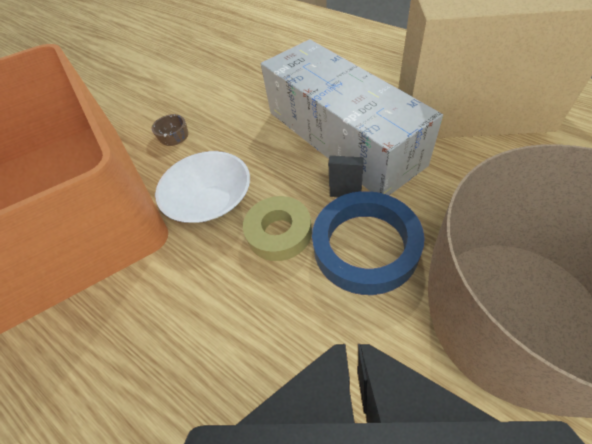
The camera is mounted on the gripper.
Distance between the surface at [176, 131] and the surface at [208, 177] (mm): 91 millimetres
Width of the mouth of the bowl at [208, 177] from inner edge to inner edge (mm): 95 millimetres
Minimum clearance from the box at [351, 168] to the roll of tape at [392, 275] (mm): 9 millimetres
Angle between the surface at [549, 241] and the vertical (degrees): 13 degrees
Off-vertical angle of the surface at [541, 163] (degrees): 1 degree
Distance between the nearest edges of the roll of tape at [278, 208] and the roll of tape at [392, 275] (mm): 5 millimetres
